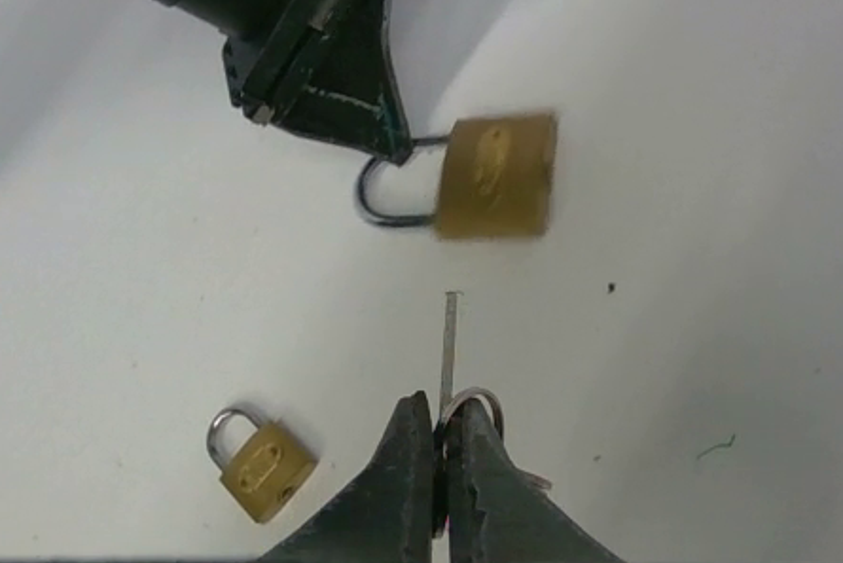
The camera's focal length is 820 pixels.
> how far till the fingertips are even with the key at column 449, row 347
Give it in inches. No need to be exact.
6 inches
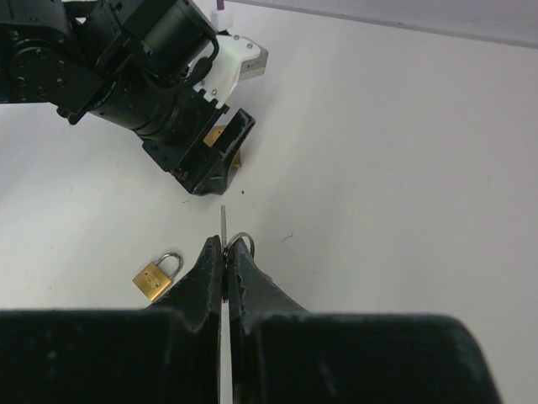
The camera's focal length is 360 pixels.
> how far till the fingertips are even with the key at column 224, row 221
Give it in inches. No need to be exact.
7 inches
